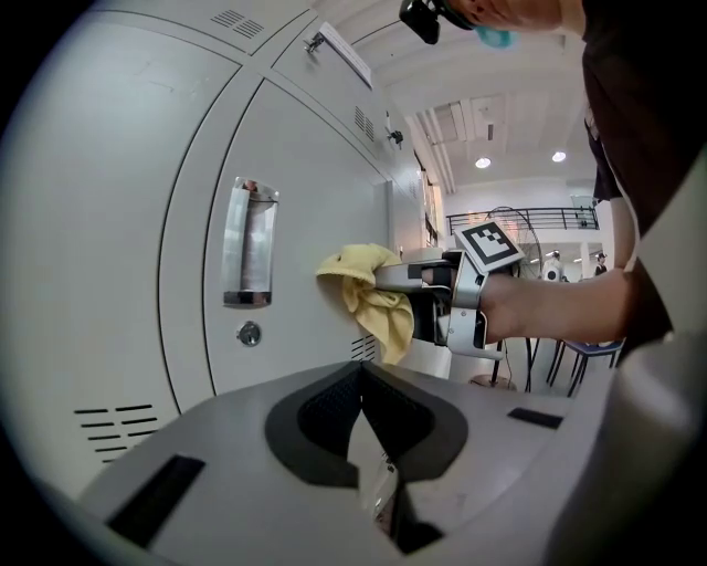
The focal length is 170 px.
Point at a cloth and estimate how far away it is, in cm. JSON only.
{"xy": [383, 313], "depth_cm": 22.4}
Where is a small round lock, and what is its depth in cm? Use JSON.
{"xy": [249, 335], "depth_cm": 12.2}
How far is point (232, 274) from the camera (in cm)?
11.3
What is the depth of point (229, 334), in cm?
10.9
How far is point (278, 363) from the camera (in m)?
0.143
